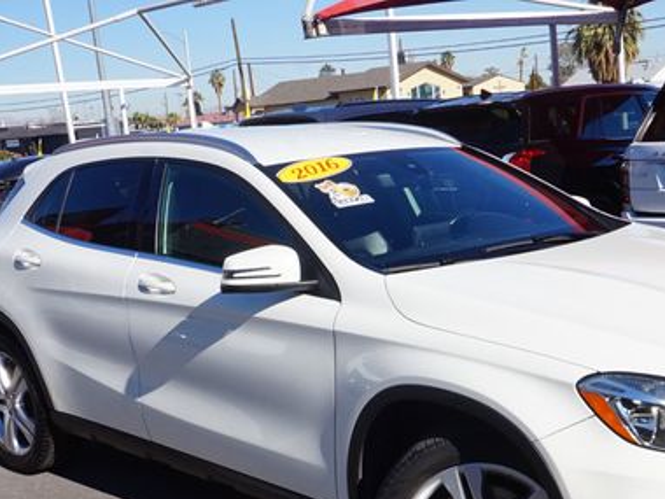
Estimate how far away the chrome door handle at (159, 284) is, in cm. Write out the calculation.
Endpoints: (137, 282), (176, 285)
Physical size ≈ 14.0 cm
Size in pixels = √((176 − 137)² + (285 − 282)²) = 39 px
Focal length ≈ 1030 px
Distance from the camera = focal length × physical size / size in pixels = 1030 × 14.0 / 39 = 369.7 cm
